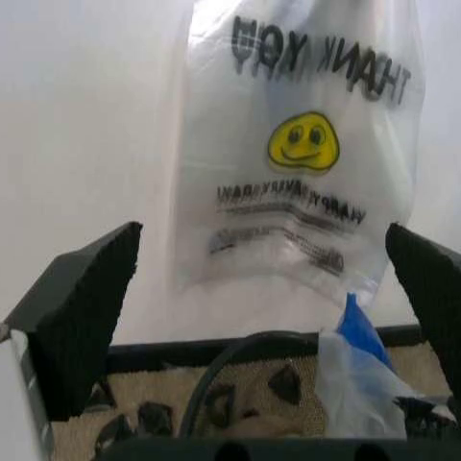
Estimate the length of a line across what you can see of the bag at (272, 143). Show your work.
Physical size ≈ 28.9 cm
Edges: (181, 137), (414, 154)
Apparent size = √((414 - 181)² + (154 - 137)²) = 234 px
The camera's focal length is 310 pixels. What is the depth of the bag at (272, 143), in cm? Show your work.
Depth = focal length × physical size / apparent size = 310 × 28.9 / 234 = 38.3 cm
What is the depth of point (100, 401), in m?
0.50
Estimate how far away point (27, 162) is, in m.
0.34
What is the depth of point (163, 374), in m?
0.55
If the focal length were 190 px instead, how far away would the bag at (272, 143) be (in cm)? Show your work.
Depth = focal length × physical size / apparent size = 190 × 28.9 / 234 = 23.5 cm
